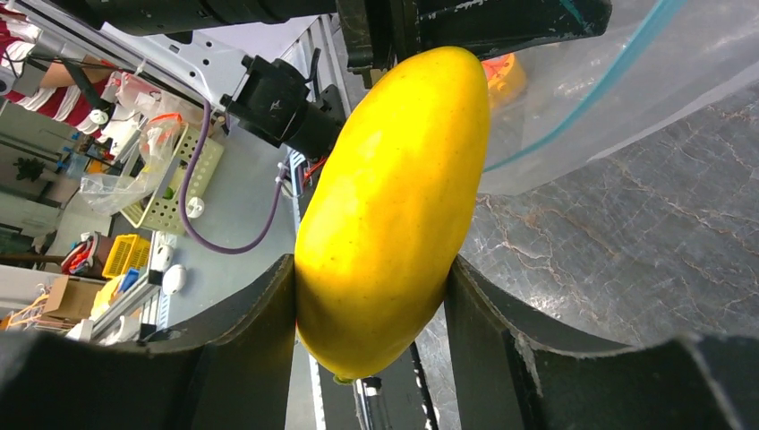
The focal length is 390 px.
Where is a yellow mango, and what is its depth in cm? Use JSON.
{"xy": [388, 214], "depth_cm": 11.1}
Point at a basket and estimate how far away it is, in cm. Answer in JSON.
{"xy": [130, 251], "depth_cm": 266.9}
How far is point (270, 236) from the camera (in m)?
0.55
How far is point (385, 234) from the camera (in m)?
0.11
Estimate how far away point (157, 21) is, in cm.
16.3
